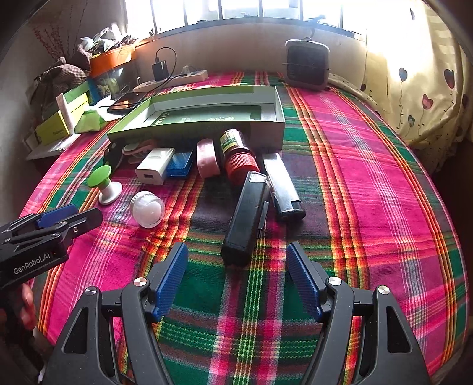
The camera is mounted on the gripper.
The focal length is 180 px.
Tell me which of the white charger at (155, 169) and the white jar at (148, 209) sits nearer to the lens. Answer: the white jar
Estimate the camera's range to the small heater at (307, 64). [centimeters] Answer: around 32.5 centimeters
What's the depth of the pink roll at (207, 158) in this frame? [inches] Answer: around 6.4 inches
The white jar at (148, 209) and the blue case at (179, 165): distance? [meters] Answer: around 0.059 meters
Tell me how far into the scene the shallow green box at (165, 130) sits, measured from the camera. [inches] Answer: around 7.7 inches
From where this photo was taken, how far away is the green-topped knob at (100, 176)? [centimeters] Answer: around 15.1 centimeters
